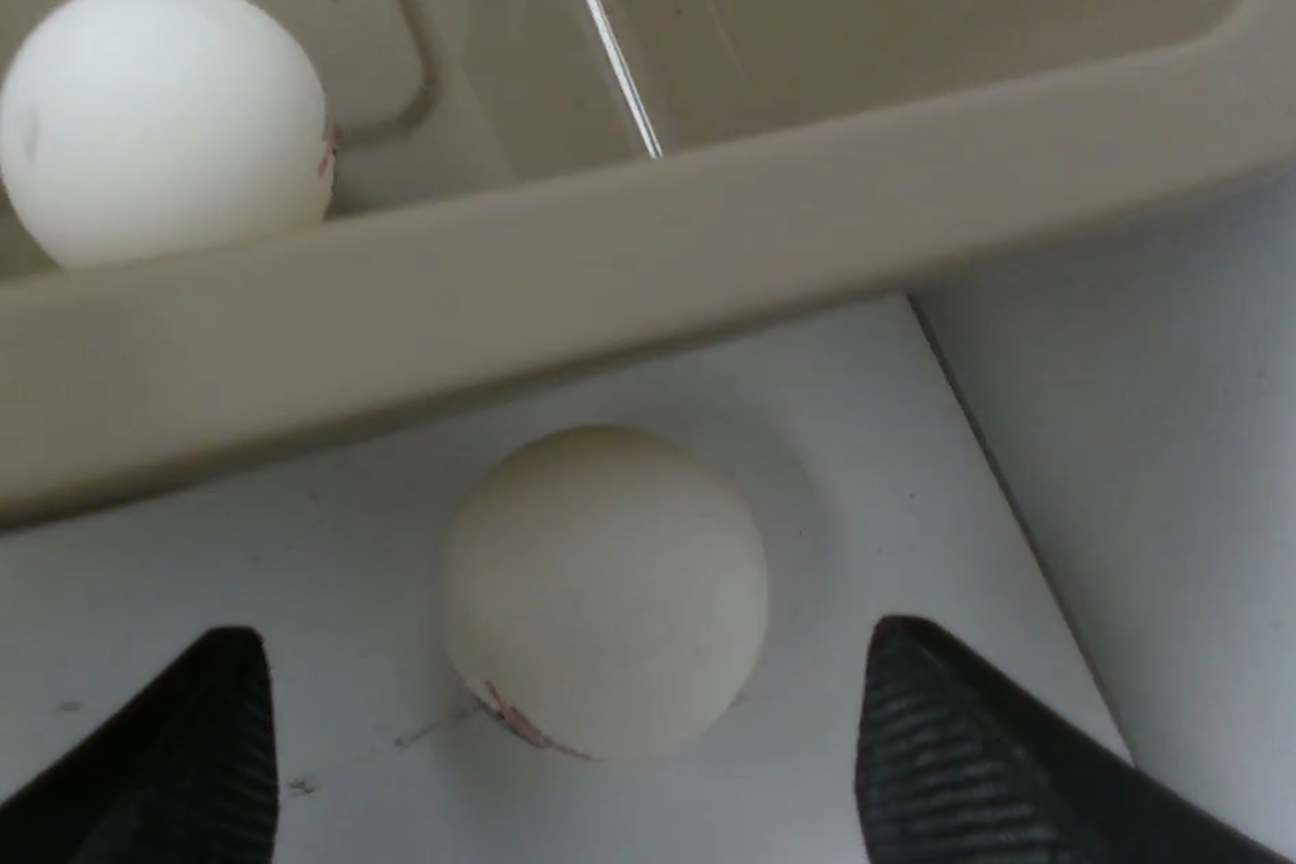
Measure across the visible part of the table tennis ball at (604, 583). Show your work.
Real size: about 3.7 cm
Edge pixels: (604, 429), (604, 760)
Size in the image = 760 - 429 = 331 px
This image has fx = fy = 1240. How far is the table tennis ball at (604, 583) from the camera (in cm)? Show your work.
Distance = focal length * real size / size in the image = 1240 * 3.7 / 331 = 13.9 cm
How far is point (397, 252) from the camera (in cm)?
7.9
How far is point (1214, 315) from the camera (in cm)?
16.7
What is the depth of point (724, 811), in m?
0.167
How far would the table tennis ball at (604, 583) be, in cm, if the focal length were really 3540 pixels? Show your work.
Distance = focal length * real size / size in the image = 3540 * 3.7 / 331 = 39.6 cm
